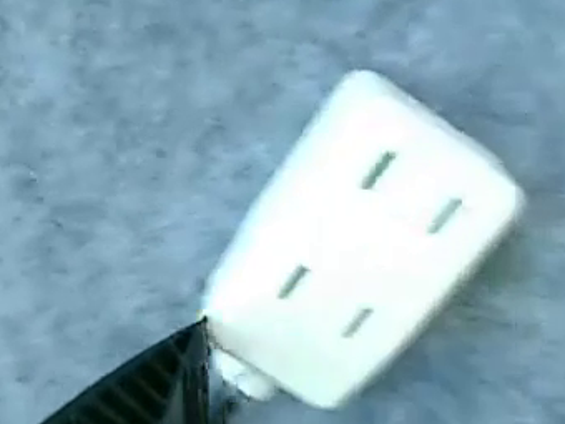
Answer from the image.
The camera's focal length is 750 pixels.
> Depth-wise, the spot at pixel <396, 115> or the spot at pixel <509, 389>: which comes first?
The spot at pixel <396, 115>, it seems.
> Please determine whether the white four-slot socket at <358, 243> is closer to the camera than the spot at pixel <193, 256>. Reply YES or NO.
YES
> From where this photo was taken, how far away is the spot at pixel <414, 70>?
0.123 m.
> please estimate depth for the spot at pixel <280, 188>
About 0.119 m.
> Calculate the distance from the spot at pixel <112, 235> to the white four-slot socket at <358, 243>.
Roughly 0.047 m in a straight line.
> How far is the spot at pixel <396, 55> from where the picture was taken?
It's 0.123 m away.
